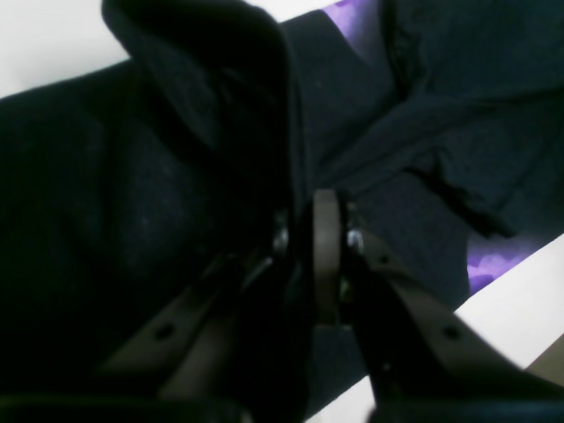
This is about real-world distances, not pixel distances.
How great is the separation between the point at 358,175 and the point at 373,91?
0.047m

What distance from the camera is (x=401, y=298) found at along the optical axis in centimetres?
6.8

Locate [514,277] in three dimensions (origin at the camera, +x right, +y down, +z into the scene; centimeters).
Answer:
(14.0, 3.9, 17.8)

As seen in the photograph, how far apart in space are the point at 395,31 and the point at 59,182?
17.0 cm

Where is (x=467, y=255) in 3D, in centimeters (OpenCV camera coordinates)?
(10.4, 2.5, 16.9)

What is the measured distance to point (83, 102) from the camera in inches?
5.13

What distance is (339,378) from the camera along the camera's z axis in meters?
0.152

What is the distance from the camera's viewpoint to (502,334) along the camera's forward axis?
175 mm

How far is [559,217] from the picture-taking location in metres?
0.181

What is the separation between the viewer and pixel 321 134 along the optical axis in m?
0.156

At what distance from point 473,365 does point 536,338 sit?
0.185 m

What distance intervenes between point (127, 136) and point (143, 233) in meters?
0.038

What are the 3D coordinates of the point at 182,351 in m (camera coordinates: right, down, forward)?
(-0.018, 0.025, 0.059)

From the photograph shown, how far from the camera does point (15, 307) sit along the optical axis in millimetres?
121

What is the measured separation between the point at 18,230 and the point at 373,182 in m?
0.147

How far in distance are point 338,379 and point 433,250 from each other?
3.22 inches

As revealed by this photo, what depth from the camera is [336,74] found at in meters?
0.163

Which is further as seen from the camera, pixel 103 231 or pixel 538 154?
pixel 538 154

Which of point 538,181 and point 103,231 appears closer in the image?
point 103,231

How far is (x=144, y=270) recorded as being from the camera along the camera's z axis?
126 mm
